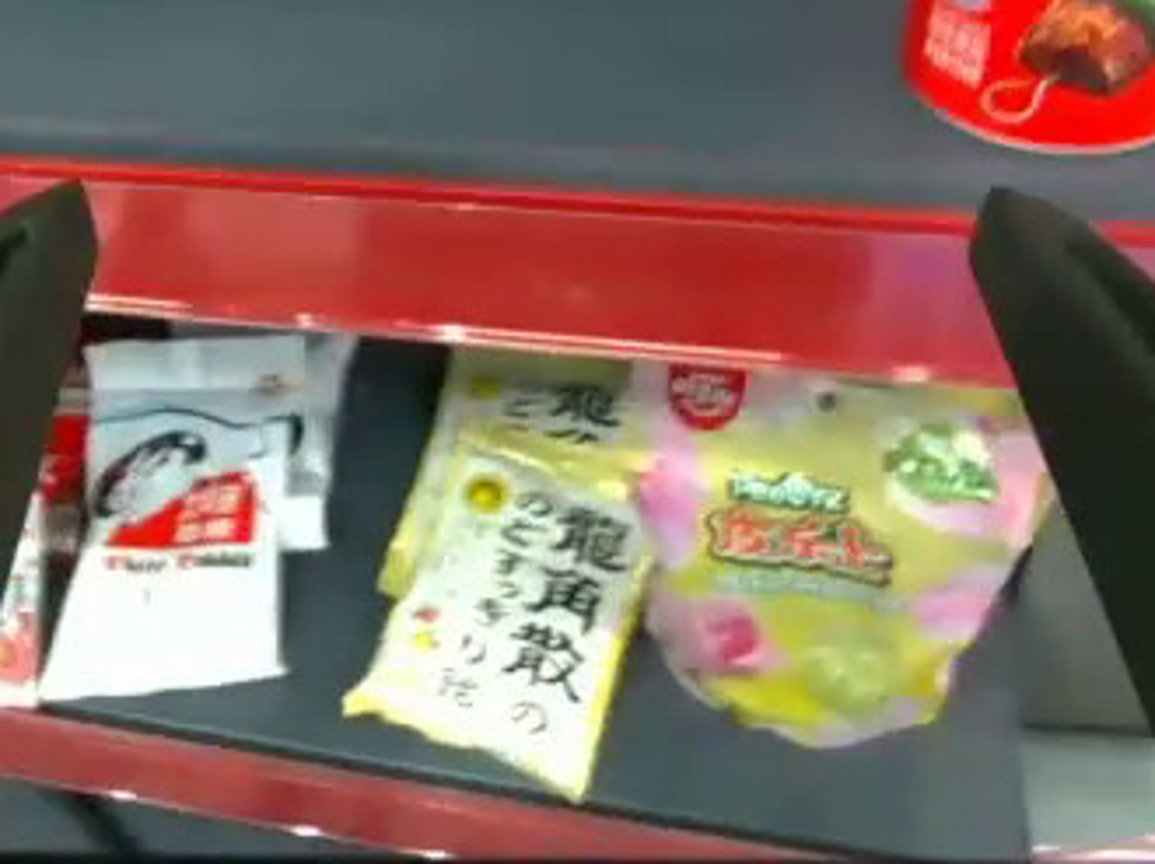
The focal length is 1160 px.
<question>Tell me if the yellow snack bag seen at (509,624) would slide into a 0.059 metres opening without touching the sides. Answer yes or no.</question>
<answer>No</answer>
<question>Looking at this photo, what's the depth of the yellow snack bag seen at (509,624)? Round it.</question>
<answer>The yellow snack bag seen at (509,624) sits about 0.61 metres away.</answer>
